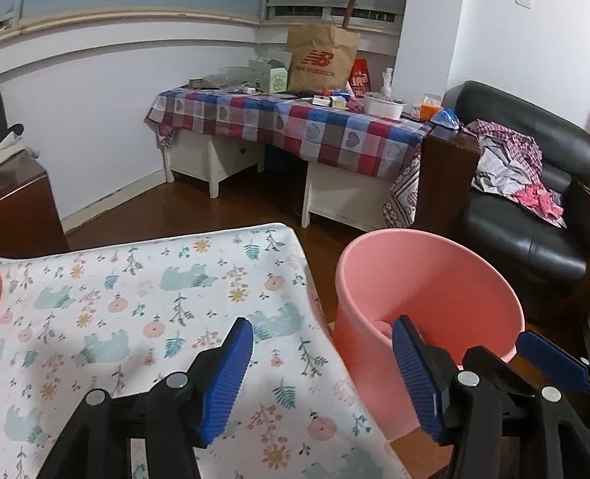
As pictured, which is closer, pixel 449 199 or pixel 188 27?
pixel 449 199

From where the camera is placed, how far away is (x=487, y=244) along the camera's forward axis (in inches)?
32.22

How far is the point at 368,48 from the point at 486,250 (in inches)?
51.45

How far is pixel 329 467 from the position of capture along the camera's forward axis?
16.9 cm

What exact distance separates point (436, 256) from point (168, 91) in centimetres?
156.2

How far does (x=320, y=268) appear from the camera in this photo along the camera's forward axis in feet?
3.672

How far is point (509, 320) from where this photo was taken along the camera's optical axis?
270mm

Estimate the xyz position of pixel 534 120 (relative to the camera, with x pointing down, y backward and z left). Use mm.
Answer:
(-572, -961, -1093)

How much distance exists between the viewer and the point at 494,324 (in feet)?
0.972

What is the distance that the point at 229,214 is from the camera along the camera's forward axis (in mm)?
1386

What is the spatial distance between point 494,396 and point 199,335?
0.846 ft

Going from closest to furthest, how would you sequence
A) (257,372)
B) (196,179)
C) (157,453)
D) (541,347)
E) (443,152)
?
1. (157,453)
2. (541,347)
3. (257,372)
4. (443,152)
5. (196,179)

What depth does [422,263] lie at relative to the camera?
391 millimetres

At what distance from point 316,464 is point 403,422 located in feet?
0.609

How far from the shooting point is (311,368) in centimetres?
24.4

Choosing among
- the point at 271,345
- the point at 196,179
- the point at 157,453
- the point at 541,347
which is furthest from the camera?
the point at 196,179

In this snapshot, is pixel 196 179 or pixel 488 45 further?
pixel 196 179

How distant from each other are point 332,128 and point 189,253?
808mm

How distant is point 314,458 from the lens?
176 mm

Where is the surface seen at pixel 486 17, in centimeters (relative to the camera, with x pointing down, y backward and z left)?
(-117.8, -96.7, -94.4)

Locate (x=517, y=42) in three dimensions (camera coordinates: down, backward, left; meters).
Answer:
(-1.043, -0.942, -1.102)

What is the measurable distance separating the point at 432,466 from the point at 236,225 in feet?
3.846

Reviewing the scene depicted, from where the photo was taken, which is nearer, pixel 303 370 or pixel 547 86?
pixel 303 370
